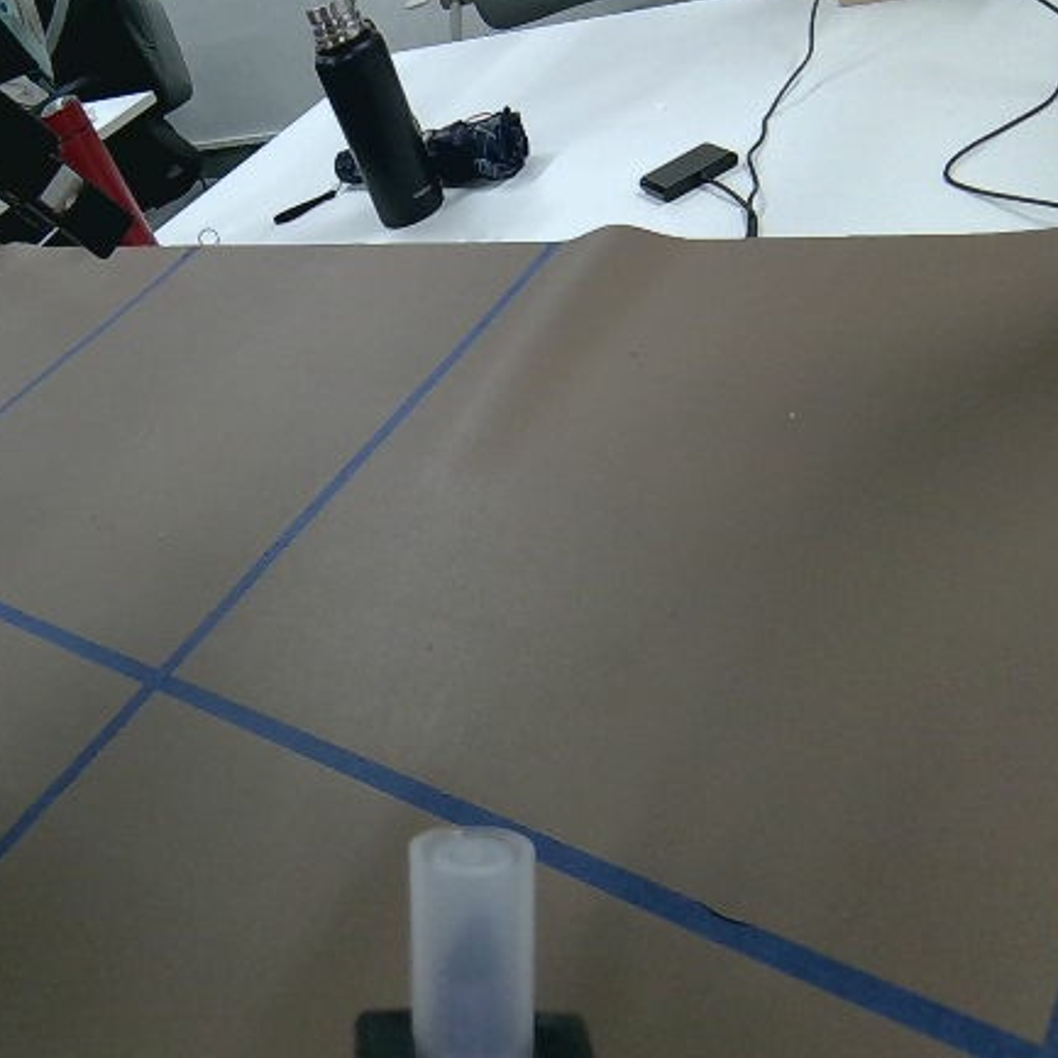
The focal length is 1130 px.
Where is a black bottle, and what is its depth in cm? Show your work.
Pixel: (355, 67)
Opposite edges: (338, 121), (401, 95)
Span in the image = √((401 − 338)² + (121 − 95)²) = 68 px
Physical span ≈ 6.6 cm
Depth = focal length × physical span / span in the image = 1130 × 6.6 / 68 = 109.7 cm
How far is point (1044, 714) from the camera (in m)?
0.371
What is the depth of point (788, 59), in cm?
110.0
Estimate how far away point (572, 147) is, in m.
1.146
